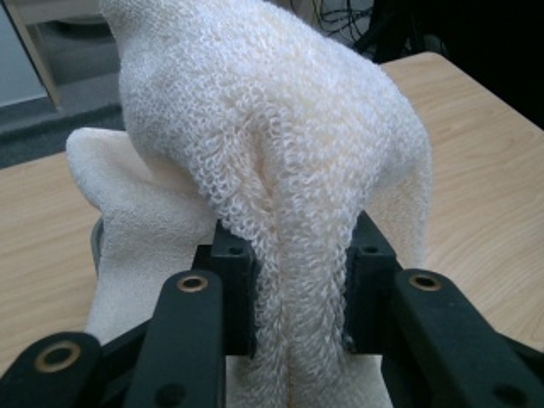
d(the surface at x=277, y=274, the surface at x=284, y=218): 13 mm.
camera range gap the surface at x=41, y=291 over the surface at x=284, y=218: 282 mm.
nearer to lens (the surface at x=26, y=189 / the surface at x=92, y=22): The surface at x=26, y=189.
sensor-to-surface at x=80, y=225 distance: 420 mm.
